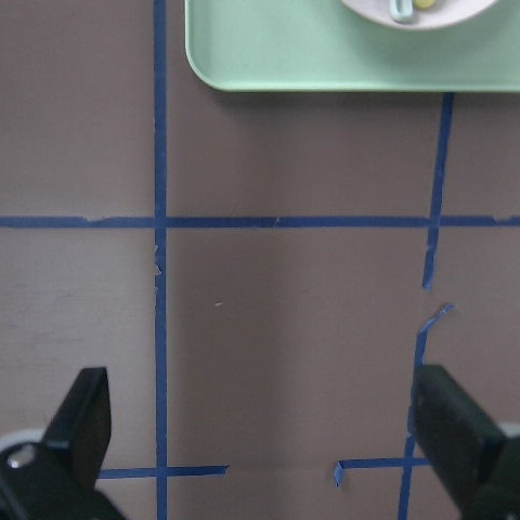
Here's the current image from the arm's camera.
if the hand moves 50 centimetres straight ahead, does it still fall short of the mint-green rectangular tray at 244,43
No.
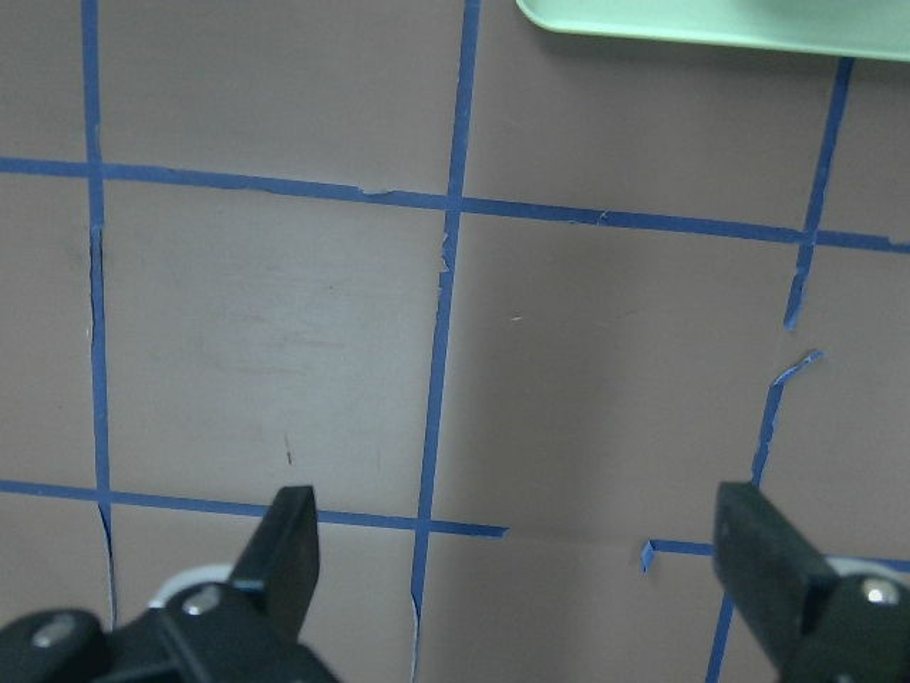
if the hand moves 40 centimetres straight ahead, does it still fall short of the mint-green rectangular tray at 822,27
No.
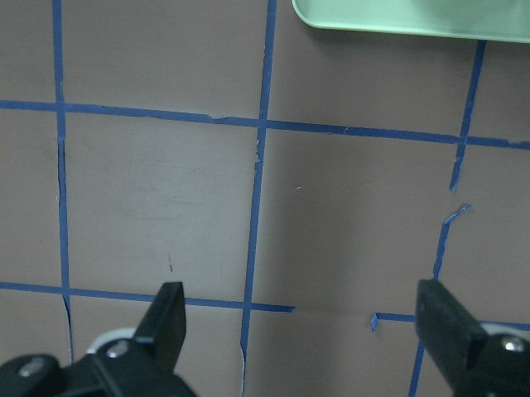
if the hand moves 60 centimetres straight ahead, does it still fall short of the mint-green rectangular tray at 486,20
No.
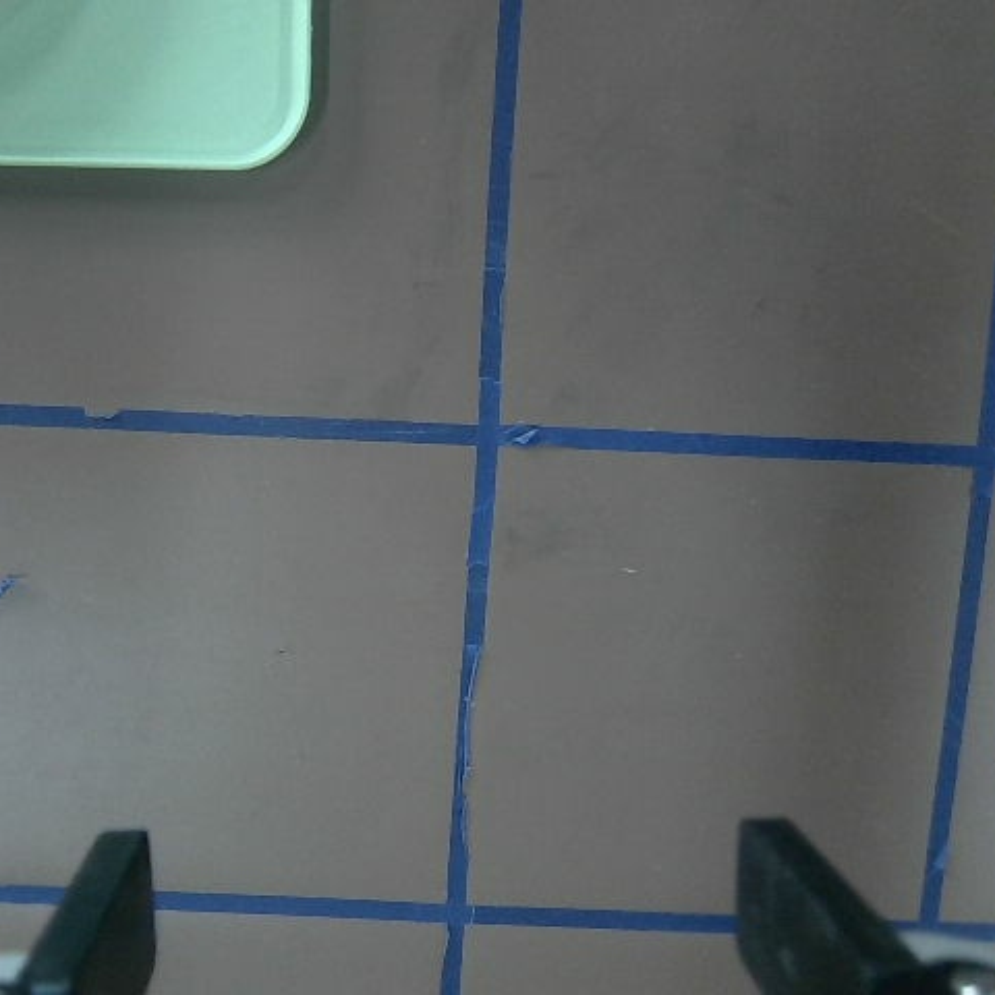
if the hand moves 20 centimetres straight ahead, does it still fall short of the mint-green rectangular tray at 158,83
Yes.
